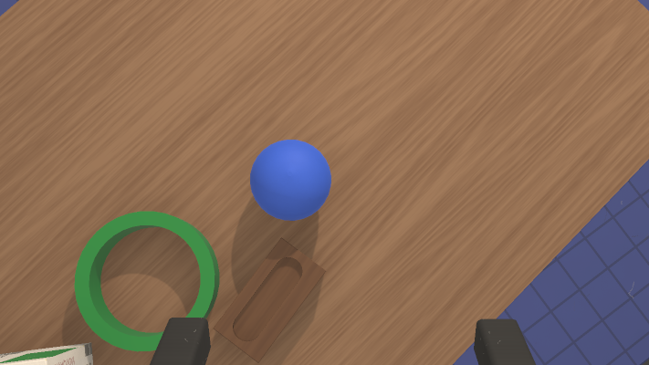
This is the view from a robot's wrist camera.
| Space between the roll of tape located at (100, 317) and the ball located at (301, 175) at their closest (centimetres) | 4.5 |
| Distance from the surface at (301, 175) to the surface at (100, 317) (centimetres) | 16.8 |
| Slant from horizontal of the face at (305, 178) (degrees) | 22 |
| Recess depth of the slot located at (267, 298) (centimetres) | 0.4 |
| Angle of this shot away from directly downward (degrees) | 8 |
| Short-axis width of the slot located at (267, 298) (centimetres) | 2.0 |
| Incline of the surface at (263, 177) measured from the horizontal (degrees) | 41 |
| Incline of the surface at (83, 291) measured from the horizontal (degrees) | 0 |
